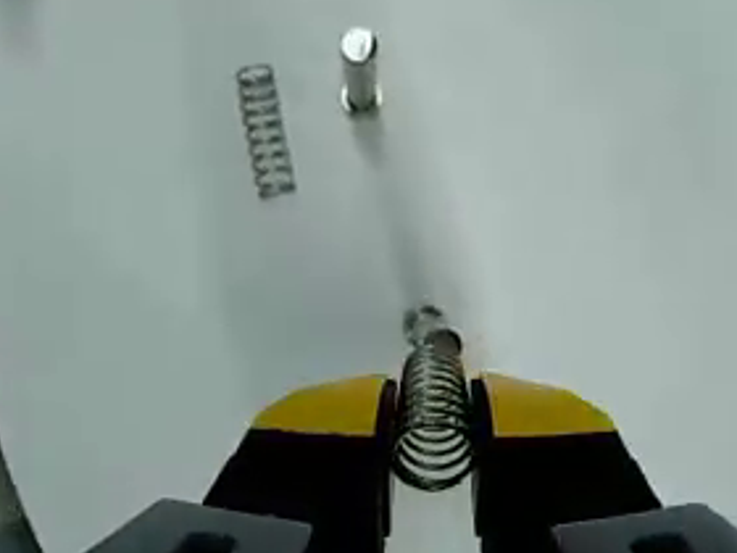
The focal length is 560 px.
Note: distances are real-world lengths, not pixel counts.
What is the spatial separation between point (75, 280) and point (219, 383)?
0.249ft

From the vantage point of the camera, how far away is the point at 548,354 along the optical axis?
21.7cm

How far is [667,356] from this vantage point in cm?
21.7

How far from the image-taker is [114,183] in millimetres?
218

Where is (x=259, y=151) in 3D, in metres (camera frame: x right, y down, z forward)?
(-0.044, -0.049, 0.218)

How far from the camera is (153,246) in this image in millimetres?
218

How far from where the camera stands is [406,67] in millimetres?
218

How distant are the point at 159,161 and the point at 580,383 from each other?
19.5 centimetres

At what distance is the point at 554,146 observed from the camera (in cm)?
21.8

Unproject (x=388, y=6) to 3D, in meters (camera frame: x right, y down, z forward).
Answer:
(0.008, -0.114, 0.219)

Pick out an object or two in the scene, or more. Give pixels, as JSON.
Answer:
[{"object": "spring", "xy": [440, 441]}]

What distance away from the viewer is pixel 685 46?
0.219 meters

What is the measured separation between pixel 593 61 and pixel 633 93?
23 mm

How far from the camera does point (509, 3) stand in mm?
219

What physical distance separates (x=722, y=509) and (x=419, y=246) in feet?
0.653
